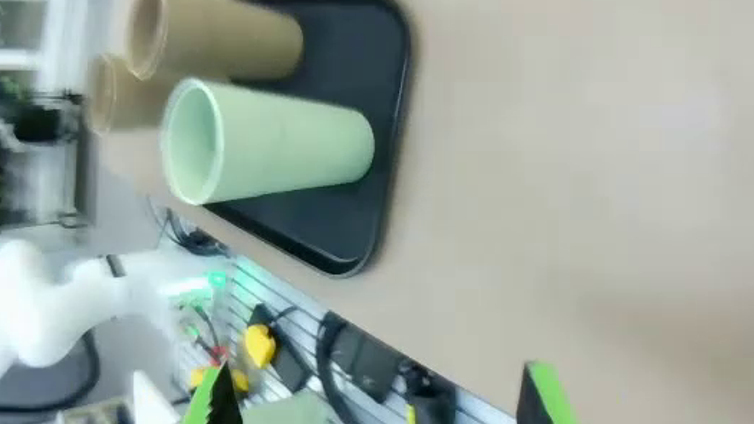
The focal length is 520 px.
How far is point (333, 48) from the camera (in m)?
0.467
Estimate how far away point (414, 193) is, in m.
0.423
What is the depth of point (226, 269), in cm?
89.7
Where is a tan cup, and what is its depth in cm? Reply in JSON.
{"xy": [188, 32], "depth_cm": 39.6}
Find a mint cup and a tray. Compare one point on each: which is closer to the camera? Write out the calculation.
Mint cup: pixel (234, 141), depth ≈ 32.8 cm
Tray: pixel (355, 29), depth ≈ 44.4 cm
Compare the depths: 32.8 < 44.4
Closer: mint cup
